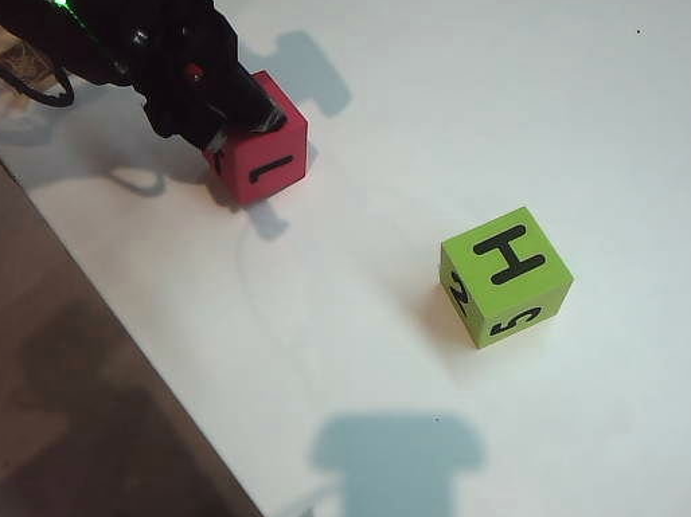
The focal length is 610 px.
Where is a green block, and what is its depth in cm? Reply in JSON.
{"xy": [506, 281], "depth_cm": 31.6}
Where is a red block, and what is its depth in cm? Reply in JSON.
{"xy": [257, 164], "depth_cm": 37.5}
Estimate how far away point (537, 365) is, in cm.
34.9
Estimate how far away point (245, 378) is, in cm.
36.1
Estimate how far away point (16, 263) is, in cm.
128.9
